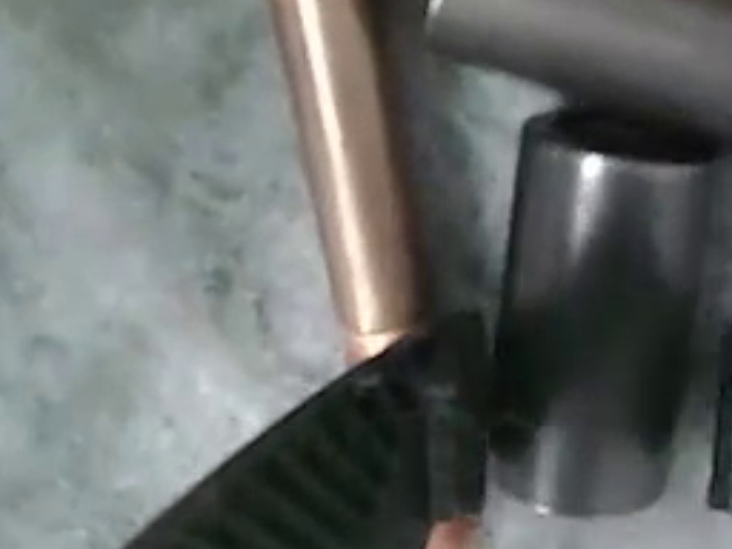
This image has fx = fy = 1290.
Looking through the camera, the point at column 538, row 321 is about 11.1 cm away.
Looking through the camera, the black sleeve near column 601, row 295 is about 10.8 cm away.
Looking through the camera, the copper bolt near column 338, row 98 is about 11.3 cm away.
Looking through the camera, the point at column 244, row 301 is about 12.9 cm away.
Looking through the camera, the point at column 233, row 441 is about 13.4 cm away.
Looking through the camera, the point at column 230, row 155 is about 12.5 cm away.
